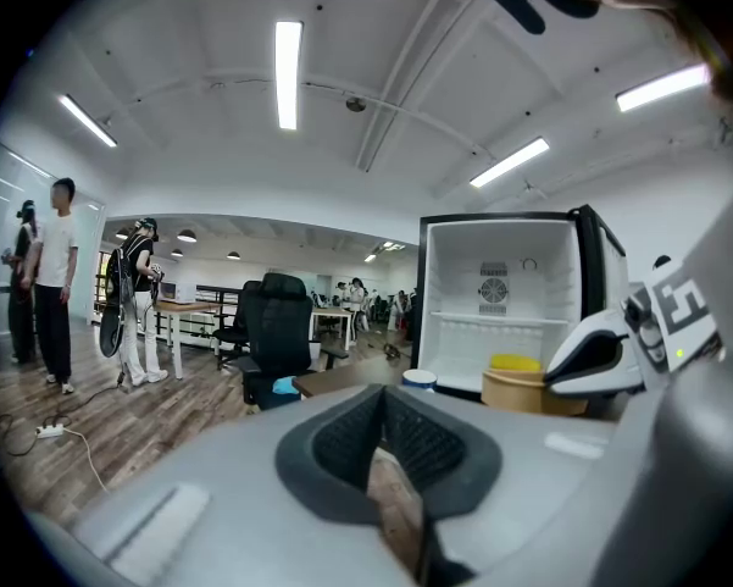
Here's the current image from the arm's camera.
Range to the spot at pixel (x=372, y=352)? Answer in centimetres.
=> 346.6 centimetres
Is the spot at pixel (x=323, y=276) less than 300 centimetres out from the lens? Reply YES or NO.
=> NO
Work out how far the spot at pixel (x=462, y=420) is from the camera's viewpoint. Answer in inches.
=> 2.2 inches
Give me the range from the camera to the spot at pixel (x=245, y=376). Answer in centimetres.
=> 82.9 centimetres
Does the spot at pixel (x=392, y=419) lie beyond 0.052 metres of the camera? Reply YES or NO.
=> YES
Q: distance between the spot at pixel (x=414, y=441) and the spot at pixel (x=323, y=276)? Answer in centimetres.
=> 492.9 centimetres
